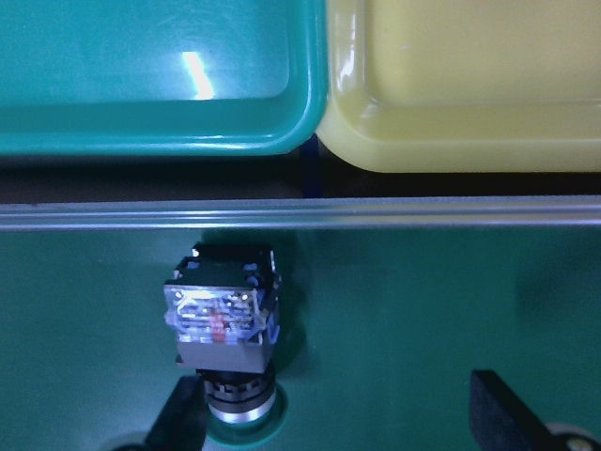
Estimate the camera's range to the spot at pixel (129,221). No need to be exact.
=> 18 cm
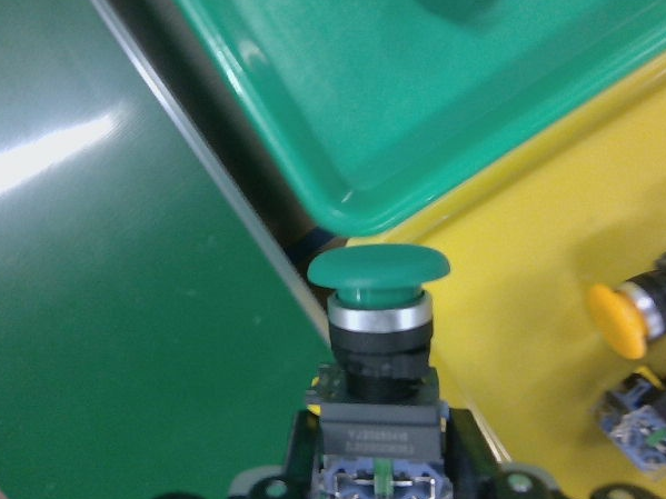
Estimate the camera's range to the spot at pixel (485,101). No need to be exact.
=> 25 cm
